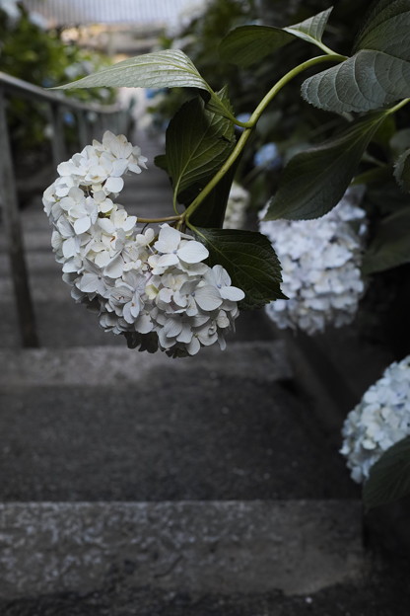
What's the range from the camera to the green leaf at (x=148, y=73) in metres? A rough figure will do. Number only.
0.8
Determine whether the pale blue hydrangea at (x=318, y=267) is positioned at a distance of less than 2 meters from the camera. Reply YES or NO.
YES
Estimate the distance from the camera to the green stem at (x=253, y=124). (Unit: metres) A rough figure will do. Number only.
0.8
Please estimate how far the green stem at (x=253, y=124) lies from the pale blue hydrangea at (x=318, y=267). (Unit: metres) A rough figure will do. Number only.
0.4
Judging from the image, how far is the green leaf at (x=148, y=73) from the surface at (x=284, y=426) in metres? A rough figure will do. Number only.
1.1
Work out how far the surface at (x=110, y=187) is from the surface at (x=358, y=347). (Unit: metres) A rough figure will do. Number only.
0.9
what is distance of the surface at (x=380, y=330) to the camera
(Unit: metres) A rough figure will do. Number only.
1.6
